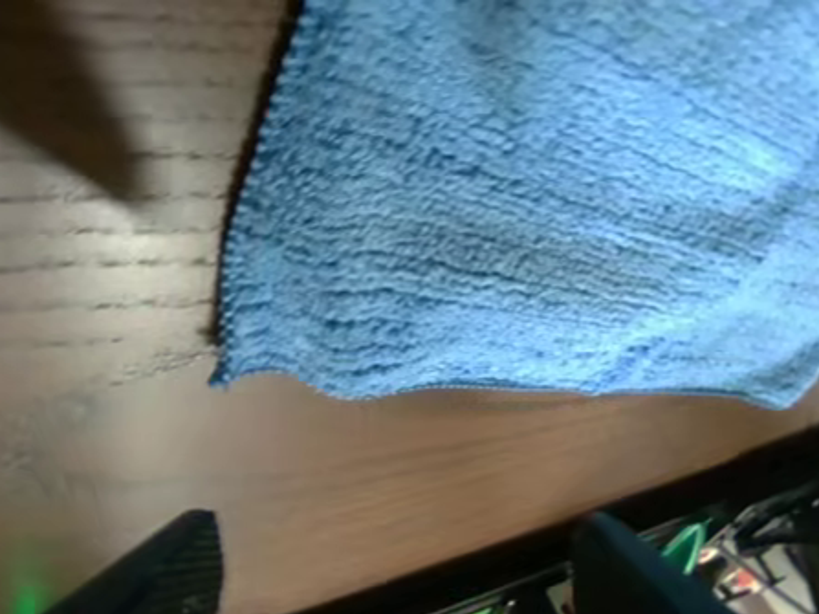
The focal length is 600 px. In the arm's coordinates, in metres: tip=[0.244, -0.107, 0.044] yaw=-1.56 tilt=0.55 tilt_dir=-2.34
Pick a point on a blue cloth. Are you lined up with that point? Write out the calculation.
Blue cloth: at (609, 195)
Where the gripper would land: (290, 322)
Offset right in the image ≈ 0.083 m
Offset up in the image ≈ 0.008 m
Image right, in the arm's axes = (cos(yaw), sin(yaw)) = (cos(-1.56), sin(-1.56)) = (0.011, -1.000)
Image up, in the arm's axes = (-sin(yaw), cos(yaw)) = (1.000, 0.011)
Move = offset right × image right + offset up × image up = 0.083 × (0.011, -1.000) + 0.008 × (1.000, 0.011) = (0.009, -0.083) m
Target = tip + move = (0.244, -0.107) + (0.009, -0.083) = (0.253, -0.190) m
Distance to move = √(0.009² + (-0.083)²) = 0.083 m
Lined up (within 0.02 m)? 0.083 ≥ 0.02, so no
